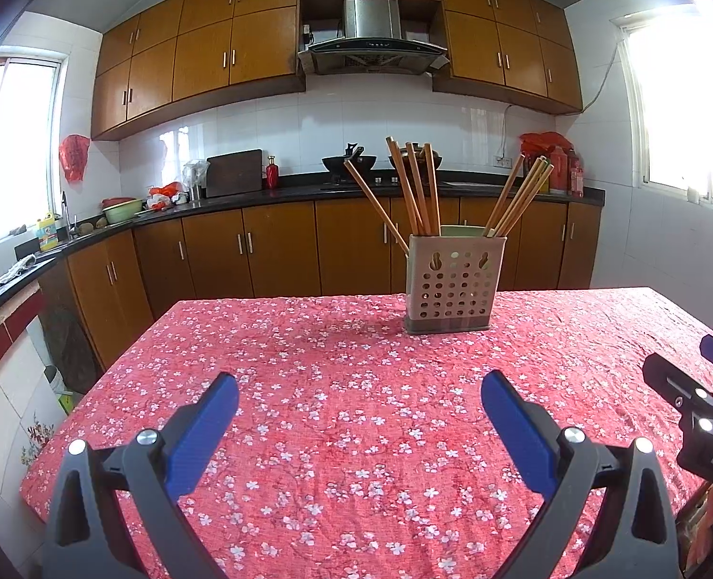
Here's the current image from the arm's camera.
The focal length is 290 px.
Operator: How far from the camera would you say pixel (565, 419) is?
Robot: 224 mm.
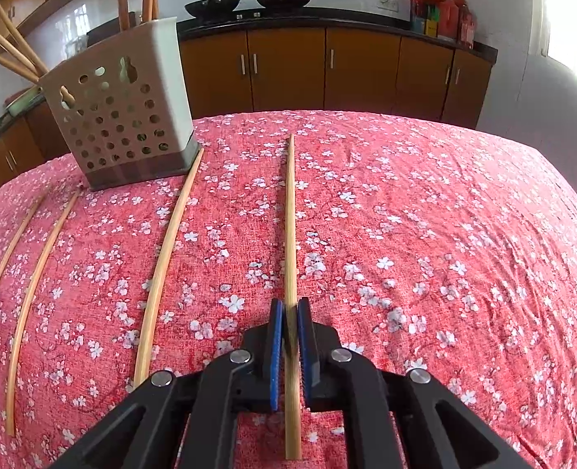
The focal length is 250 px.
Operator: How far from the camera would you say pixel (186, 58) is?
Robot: 943 mm.
